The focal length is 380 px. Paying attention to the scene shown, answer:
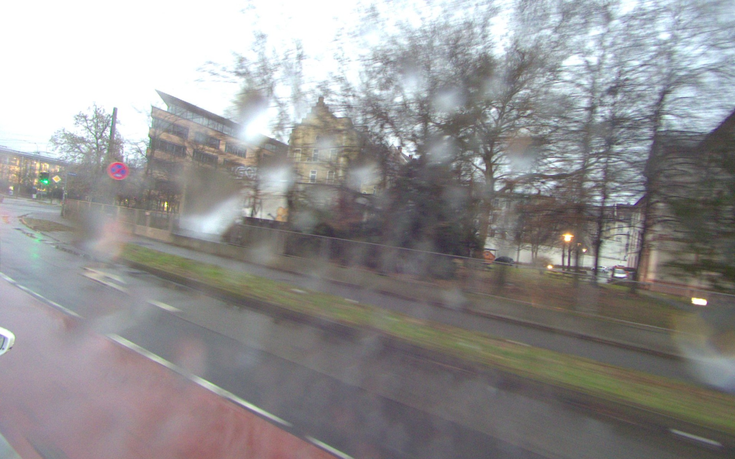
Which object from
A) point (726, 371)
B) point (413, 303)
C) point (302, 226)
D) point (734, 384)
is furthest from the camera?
point (302, 226)

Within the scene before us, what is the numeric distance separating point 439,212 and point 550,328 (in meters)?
11.1

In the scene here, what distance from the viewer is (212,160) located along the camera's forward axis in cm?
1600

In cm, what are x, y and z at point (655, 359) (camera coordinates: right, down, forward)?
(506, 203, 667)

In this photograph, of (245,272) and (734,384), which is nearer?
(734,384)

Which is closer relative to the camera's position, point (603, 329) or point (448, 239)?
point (603, 329)

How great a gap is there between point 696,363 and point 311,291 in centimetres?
768

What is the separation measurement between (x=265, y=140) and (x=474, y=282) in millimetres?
11035

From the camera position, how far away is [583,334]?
7774 mm

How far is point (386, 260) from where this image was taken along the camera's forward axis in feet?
40.6

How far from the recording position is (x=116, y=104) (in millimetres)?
12954

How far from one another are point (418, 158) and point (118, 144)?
1099cm

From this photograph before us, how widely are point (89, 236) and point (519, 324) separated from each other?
13.8 metres

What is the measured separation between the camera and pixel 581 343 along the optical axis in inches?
285

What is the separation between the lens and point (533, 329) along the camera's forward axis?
8.04 m

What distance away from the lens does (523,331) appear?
7613 millimetres

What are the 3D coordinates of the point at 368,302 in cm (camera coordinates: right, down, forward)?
(-2, 142, 888)

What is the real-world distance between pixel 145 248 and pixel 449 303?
11.3 metres

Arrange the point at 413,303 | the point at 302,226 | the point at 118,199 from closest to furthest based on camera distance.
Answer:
the point at 413,303 → the point at 118,199 → the point at 302,226

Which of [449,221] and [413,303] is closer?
[413,303]

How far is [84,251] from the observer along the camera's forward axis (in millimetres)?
12759

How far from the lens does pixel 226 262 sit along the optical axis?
13.4 metres

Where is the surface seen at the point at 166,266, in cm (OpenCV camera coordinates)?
(-567, 70, 1056)
